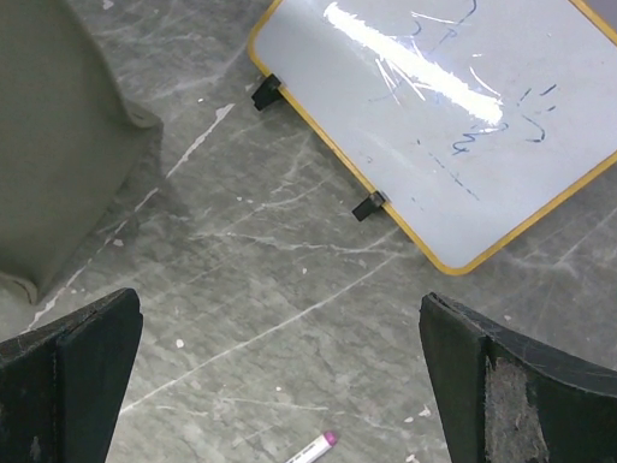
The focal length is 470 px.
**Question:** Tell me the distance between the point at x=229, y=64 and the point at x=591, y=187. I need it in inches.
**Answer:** 14.9 inches

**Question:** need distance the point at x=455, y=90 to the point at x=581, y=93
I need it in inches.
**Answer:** 3.6 inches

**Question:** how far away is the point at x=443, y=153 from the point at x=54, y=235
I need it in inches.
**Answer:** 13.3 inches

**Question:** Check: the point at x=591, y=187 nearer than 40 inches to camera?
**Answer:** Yes

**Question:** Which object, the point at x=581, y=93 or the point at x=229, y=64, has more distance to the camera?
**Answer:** The point at x=229, y=64

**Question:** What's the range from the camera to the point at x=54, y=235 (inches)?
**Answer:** 15.6 inches

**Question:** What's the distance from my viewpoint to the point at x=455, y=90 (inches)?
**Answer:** 15.4 inches

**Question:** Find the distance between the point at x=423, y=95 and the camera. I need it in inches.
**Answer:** 15.8 inches

